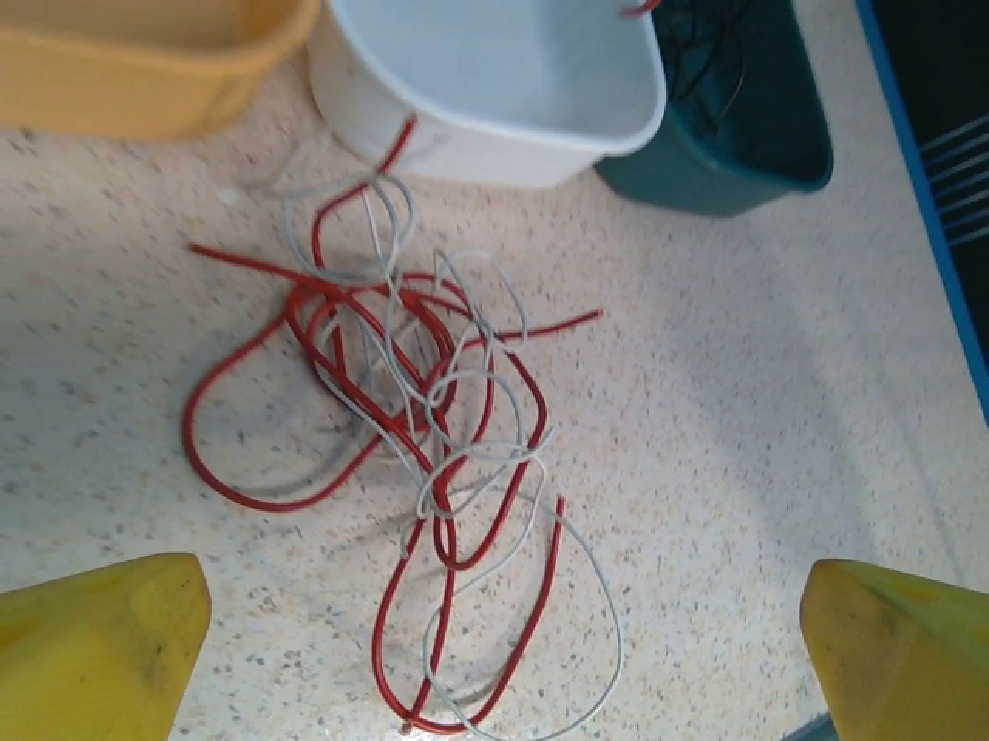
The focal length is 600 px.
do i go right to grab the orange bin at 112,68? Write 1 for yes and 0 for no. 0
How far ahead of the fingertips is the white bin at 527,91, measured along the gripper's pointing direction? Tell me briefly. That'd be 0.292 m.
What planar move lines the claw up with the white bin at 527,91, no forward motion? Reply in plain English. 0.011 m right and 0.059 m up to line up with the white bin at 527,91.
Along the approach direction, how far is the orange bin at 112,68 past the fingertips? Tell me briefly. Estimated 0.116 m.
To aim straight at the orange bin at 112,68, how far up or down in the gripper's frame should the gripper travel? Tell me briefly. 0.072 m up relative to the gripper axis.
